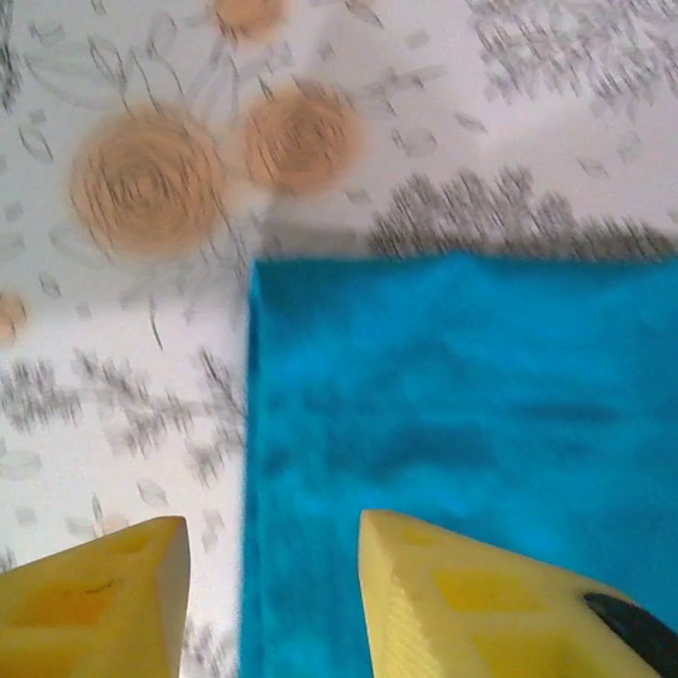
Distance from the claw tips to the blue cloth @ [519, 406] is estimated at 3.5 inches.
